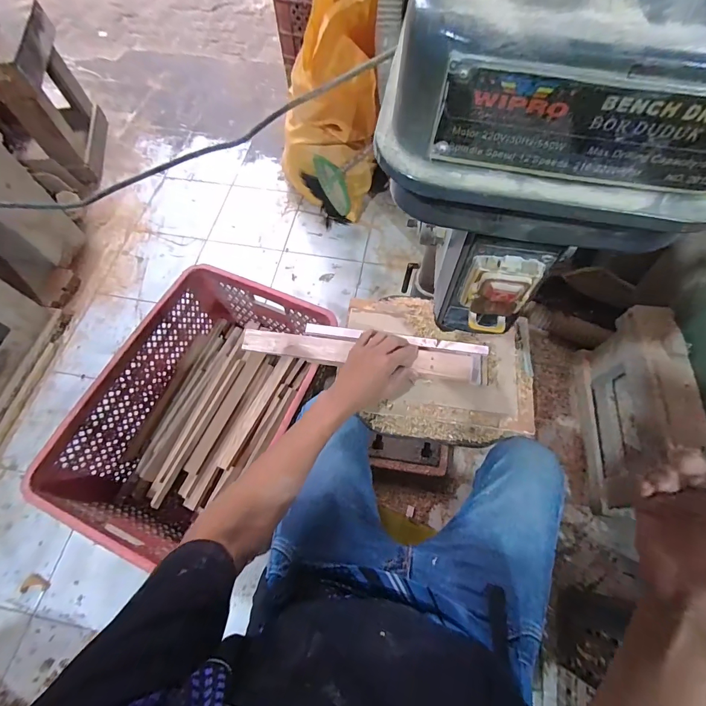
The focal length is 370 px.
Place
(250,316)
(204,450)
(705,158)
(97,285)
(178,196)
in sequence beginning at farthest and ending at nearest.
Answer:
(178,196) → (97,285) → (250,316) → (204,450) → (705,158)

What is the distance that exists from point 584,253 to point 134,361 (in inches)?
52.24

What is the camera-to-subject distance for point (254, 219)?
4.746 ft

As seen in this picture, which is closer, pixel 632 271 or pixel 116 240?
pixel 632 271

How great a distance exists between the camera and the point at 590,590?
87.0cm

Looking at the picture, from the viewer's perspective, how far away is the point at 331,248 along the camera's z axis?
136.0cm

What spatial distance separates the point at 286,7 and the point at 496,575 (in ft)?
5.323

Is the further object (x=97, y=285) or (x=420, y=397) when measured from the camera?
(x=97, y=285)

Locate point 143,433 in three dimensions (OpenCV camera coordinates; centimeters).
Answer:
(-53.8, 20.7, 96.1)

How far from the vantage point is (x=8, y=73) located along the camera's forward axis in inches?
46.03

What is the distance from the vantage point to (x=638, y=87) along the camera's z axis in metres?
0.145

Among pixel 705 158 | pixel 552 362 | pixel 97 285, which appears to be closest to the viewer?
pixel 705 158

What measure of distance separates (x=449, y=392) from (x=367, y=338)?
0.161 m

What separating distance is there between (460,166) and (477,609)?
0.529 metres

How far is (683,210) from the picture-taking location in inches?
7.23

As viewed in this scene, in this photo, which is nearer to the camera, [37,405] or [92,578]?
[92,578]

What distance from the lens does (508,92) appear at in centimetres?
15.6

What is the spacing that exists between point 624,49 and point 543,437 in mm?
1104

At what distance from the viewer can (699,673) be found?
12.12 inches

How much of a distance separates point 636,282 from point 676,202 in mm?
1159

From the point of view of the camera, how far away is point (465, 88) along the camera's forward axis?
157mm

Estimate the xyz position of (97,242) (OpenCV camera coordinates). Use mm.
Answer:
(-933, -404, 1367)

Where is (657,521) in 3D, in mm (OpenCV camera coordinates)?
(286, 158, 352)
